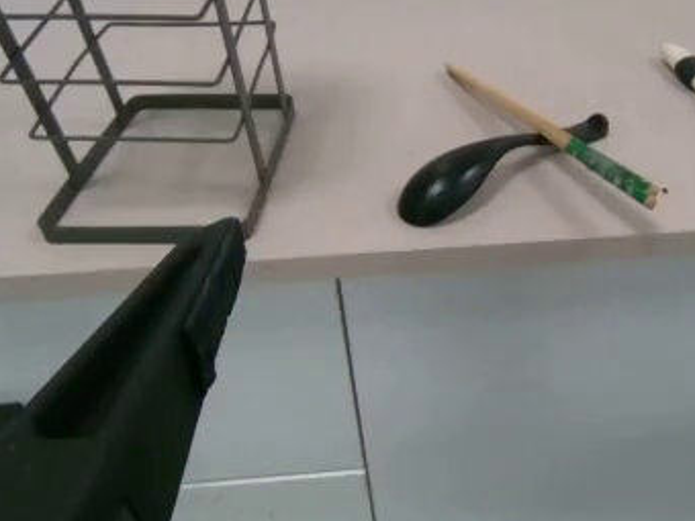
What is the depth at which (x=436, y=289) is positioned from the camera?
15.17 inches

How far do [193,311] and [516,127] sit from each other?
0.376 meters

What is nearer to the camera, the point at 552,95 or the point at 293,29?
the point at 552,95

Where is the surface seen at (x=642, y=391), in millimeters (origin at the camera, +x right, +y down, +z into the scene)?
(216, 95, 457)

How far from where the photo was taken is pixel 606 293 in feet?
1.269

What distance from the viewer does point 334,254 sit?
1.187ft

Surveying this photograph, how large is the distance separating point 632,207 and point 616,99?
0.448 ft

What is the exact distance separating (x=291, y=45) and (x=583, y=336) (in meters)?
0.346

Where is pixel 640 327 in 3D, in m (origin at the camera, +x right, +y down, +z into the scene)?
(0.192, 0.044, 0.410)

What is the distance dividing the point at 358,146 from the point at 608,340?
209mm

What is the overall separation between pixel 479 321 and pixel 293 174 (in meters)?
0.147

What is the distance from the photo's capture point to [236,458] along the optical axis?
1.676 ft

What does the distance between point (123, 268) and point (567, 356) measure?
0.906 ft

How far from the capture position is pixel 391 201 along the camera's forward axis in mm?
393

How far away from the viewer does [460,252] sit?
1.168 feet

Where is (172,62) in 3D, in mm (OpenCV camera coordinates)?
(-137, -160, 568)

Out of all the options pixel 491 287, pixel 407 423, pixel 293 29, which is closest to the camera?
pixel 491 287

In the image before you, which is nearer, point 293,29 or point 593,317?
point 593,317

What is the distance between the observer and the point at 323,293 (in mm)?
390

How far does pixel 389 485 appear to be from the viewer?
538mm

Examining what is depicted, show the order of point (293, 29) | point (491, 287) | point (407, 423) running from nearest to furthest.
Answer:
point (491, 287), point (407, 423), point (293, 29)

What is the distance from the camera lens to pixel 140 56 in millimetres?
581

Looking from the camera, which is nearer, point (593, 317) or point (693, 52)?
point (593, 317)
